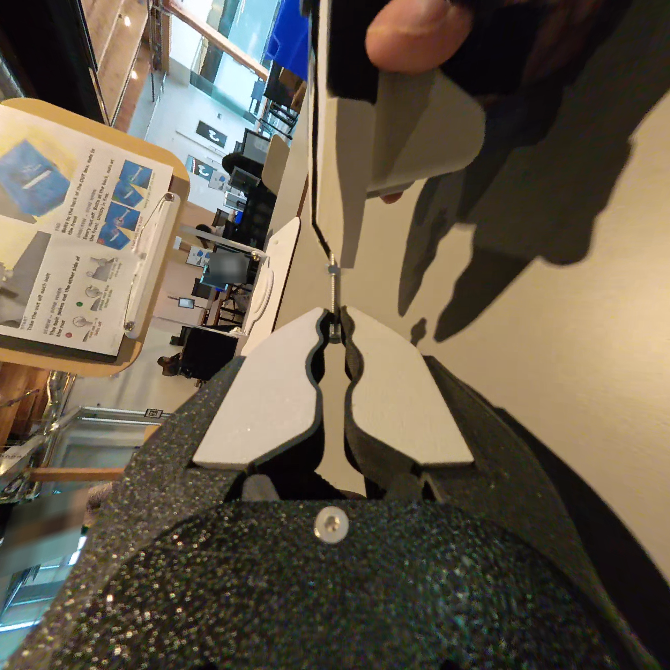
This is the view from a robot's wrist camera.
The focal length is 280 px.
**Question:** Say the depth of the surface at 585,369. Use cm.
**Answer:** 9.4

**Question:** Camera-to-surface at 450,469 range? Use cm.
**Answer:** 6.4

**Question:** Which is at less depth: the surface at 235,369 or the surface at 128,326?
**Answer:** surface at 235,369

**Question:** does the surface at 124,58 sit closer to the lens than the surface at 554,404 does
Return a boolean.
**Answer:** False

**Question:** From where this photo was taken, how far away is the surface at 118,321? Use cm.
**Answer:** 38.9

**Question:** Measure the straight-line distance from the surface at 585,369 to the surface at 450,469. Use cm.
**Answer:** 6.8

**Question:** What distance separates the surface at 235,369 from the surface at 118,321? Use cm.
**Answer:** 40.2

